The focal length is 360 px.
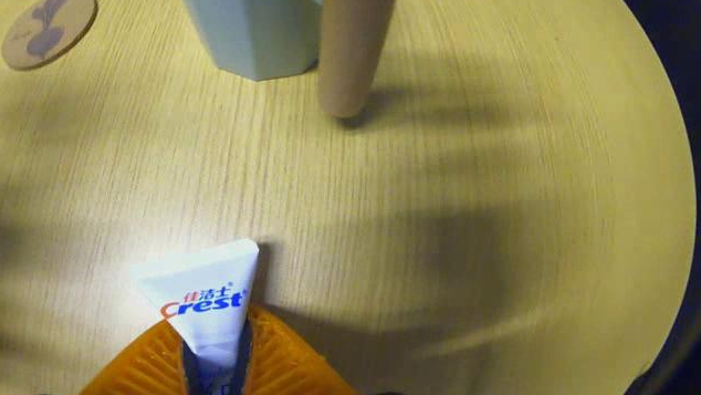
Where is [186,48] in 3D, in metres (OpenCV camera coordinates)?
(-0.079, -0.087, 0.152)

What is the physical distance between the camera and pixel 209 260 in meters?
0.118

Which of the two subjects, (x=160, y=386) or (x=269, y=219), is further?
(x=269, y=219)

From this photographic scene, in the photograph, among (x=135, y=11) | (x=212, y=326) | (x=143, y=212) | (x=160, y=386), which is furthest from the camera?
(x=135, y=11)

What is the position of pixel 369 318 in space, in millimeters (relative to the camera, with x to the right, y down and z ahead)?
(11, 54, 137)

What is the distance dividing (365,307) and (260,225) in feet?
0.186

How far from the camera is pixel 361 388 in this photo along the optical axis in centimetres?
12.9

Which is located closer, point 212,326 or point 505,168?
point 212,326

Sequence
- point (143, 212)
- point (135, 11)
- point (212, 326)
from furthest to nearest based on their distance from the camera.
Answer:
1. point (135, 11)
2. point (143, 212)
3. point (212, 326)

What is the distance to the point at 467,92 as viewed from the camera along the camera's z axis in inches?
6.81

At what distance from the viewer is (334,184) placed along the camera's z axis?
147 millimetres

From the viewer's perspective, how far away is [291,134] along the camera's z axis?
149 millimetres

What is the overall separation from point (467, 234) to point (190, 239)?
11.8 cm

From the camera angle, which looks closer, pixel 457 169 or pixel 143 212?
pixel 143 212

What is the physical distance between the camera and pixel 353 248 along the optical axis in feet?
0.466

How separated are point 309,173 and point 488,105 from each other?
0.342 ft

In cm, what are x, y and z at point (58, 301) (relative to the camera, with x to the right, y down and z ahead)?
(-12.1, 5.8, 11.2)

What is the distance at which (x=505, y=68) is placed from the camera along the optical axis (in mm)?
184

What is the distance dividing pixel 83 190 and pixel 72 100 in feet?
0.198

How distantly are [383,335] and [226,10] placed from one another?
0.153m

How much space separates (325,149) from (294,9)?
0.218 ft

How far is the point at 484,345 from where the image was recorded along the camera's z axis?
0.469 feet

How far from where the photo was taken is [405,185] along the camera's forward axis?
153mm
